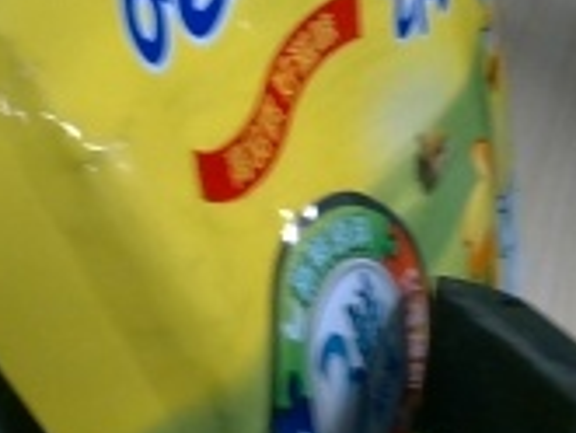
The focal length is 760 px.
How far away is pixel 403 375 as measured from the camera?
0.092 m

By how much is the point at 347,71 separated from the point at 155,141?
0.033m

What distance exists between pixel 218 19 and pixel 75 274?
2.7 cm

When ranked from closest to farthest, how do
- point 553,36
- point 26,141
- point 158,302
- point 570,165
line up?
1. point 26,141
2. point 158,302
3. point 570,165
4. point 553,36

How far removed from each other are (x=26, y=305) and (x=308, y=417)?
4.4cm

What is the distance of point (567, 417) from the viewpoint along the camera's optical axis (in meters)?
0.075

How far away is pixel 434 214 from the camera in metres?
0.109

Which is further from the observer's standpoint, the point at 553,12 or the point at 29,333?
the point at 553,12

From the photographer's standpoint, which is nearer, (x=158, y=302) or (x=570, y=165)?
(x=158, y=302)

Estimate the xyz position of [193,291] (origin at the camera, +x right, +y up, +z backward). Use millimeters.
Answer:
(-10, -8, -79)

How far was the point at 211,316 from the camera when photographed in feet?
0.265

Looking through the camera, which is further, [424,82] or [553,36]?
[553,36]

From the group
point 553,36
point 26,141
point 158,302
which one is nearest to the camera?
point 26,141

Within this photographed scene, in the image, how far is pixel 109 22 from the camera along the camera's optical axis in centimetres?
6.1

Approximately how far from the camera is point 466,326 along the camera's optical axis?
0.091 meters

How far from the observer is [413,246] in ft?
0.317

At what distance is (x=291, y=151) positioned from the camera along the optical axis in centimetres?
9.3

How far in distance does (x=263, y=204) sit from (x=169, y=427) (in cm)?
2.7

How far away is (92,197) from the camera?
6.3cm

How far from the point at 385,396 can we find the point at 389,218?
2.9 cm

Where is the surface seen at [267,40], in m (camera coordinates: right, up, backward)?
(-0.002, 0.017, -0.076)

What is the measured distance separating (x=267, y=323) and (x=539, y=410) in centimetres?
3.0

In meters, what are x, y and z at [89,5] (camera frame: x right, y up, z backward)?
(-0.016, 0.017, -0.061)
